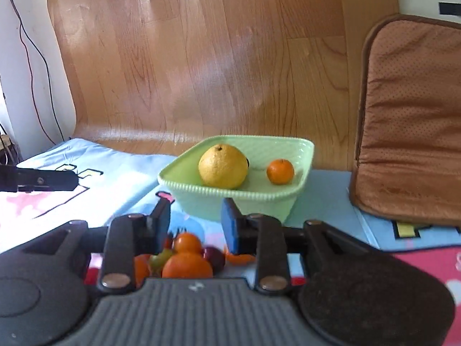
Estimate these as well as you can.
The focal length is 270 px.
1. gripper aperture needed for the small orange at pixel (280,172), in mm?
40 mm.
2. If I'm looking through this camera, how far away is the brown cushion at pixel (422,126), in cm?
28.6 cm.
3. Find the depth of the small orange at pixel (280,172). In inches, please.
13.5 in.
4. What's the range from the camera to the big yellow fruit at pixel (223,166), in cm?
33.3 cm.
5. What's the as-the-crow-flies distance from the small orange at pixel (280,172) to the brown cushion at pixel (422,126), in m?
0.238 m.
